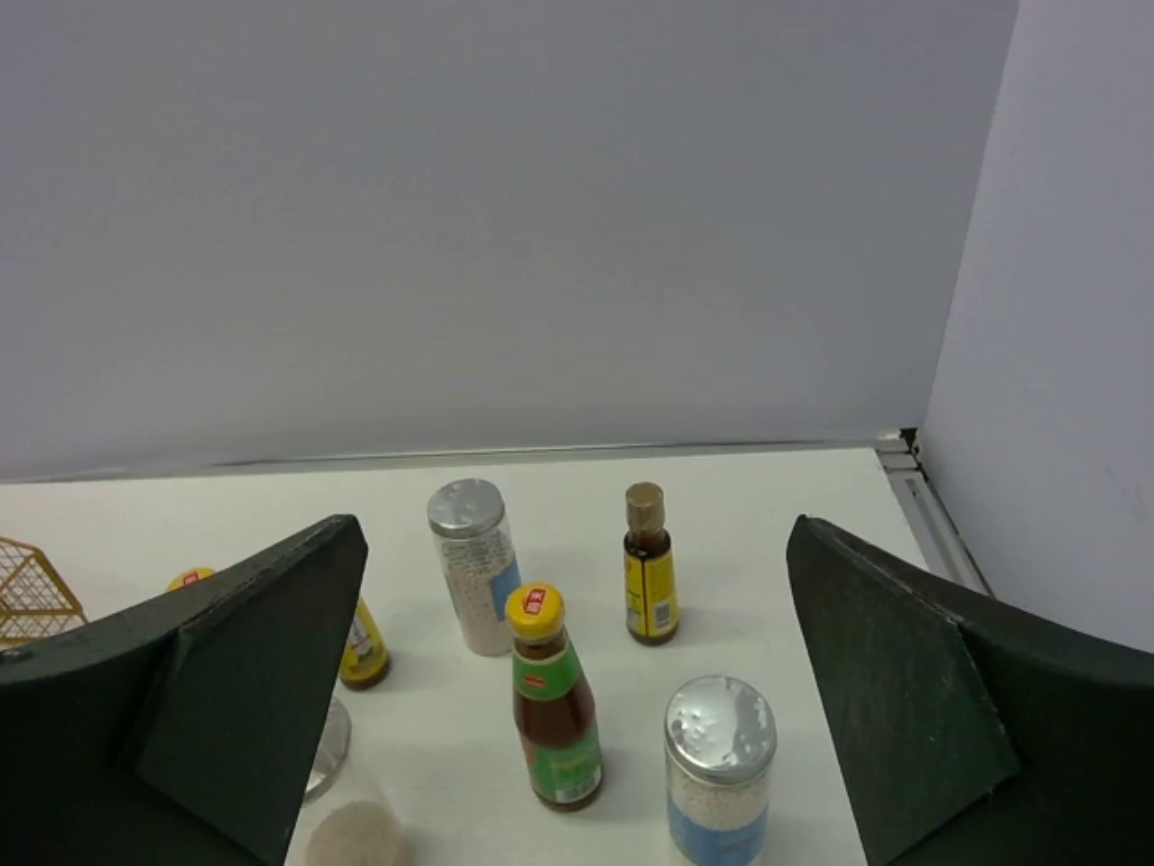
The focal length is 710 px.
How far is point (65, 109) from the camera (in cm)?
63.5
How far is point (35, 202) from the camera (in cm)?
69.3
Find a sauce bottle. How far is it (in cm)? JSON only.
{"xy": [554, 693], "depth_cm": 41.9}
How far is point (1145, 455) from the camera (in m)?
0.445
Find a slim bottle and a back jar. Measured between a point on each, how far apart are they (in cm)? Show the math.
Slim bottle: at (650, 565), depth ≈ 53.7 cm
Back jar: at (473, 565), depth ≈ 53.8 cm
Difference in the image plane ≈ 13.3 cm
Depth difference = 53.8 - 53.7 = 0.1 cm
Distance = √(difference in the image plane² + depth difference²) = √(13.3² + 0.1²) = 13.3 cm
